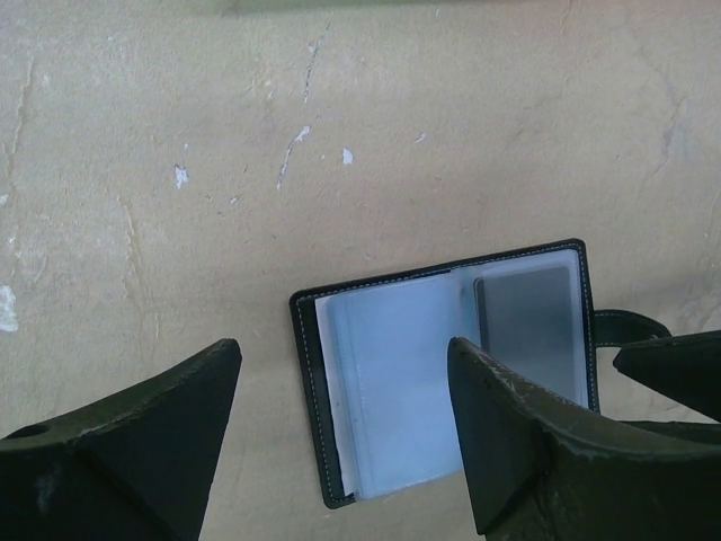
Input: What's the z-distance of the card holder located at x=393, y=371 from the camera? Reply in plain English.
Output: Roughly 20.0 cm from the viewpoint.
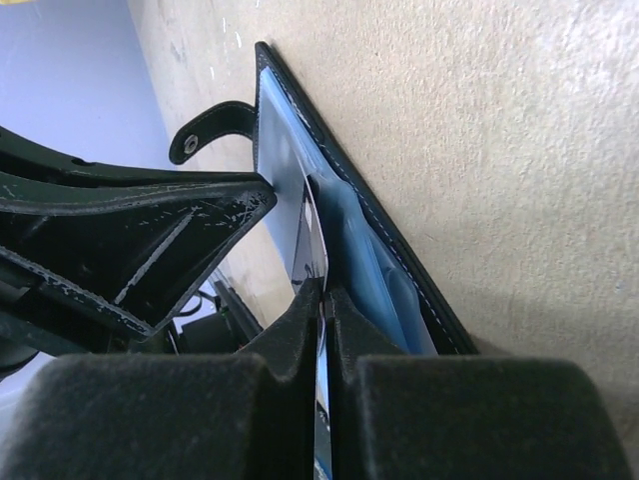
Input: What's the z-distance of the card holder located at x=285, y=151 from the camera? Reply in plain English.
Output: Roughly 15.9 cm from the viewpoint.
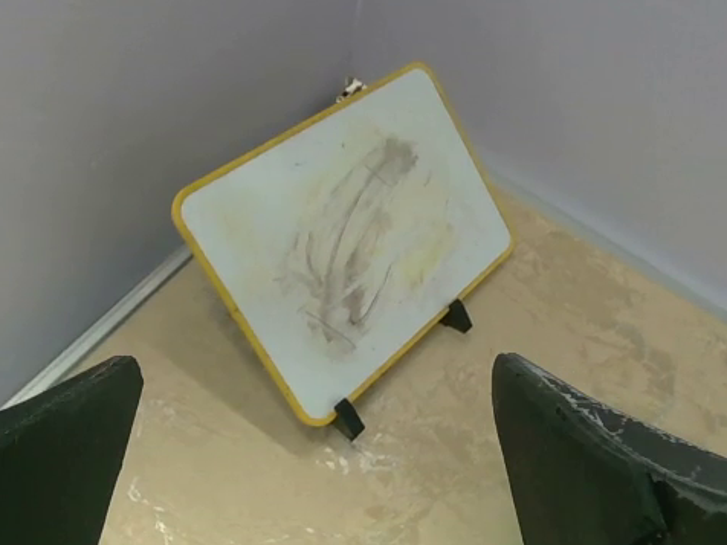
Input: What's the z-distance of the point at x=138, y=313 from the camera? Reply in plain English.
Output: Roughly 53.3 cm from the viewpoint.
